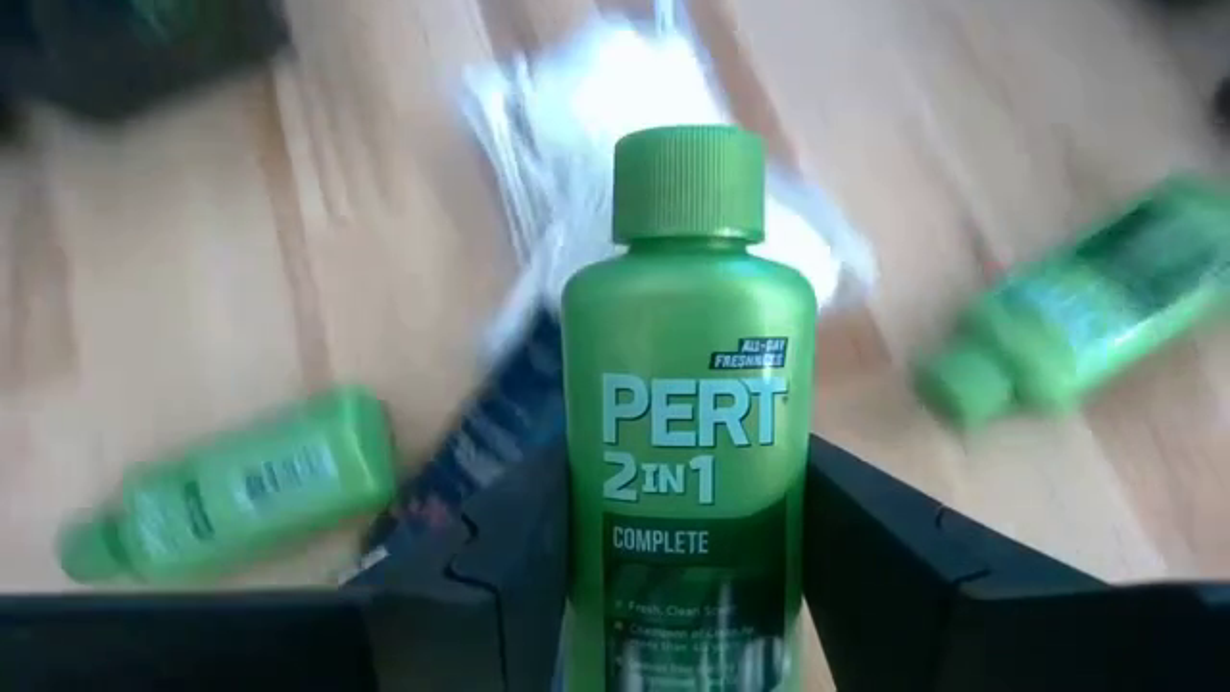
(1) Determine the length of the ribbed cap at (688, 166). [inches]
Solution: 0.8 in
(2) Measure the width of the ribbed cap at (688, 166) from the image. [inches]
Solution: 0.6 in
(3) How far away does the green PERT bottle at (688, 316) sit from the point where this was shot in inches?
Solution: 3.2 in
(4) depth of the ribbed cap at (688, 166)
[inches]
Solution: 3.3 in
